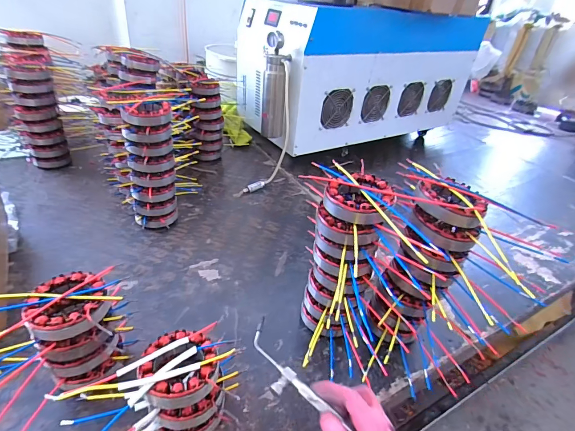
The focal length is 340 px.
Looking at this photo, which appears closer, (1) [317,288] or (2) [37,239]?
(1) [317,288]

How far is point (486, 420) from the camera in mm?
1020

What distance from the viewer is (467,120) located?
163.9 cm

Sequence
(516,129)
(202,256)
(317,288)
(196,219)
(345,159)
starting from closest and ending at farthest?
(317,288), (202,256), (196,219), (345,159), (516,129)

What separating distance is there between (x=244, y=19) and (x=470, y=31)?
71.7 centimetres

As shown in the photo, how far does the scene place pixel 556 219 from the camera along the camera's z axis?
39.14 inches

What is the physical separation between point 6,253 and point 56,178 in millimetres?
318

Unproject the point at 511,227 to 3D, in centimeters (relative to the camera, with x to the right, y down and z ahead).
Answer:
(56.4, 2.9, 88.0)

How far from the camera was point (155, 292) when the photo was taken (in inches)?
23.31

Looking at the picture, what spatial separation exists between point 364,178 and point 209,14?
1.36 m

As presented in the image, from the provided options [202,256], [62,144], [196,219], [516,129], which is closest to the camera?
[202,256]

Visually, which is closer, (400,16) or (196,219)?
(196,219)

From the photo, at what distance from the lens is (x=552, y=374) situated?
1.16 meters

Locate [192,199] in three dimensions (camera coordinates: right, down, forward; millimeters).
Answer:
(-235, -41, 846)

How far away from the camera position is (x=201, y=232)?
29.22 inches

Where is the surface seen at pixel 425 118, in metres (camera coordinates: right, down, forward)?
(0.505, -0.357, 1.266)

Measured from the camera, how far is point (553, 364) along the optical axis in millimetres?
1178

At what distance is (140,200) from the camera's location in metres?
0.68

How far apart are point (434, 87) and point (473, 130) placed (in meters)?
0.52

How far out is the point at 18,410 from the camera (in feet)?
1.37

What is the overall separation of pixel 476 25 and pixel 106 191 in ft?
3.95

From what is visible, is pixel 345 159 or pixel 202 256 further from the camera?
pixel 345 159

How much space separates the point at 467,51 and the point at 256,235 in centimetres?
99.0
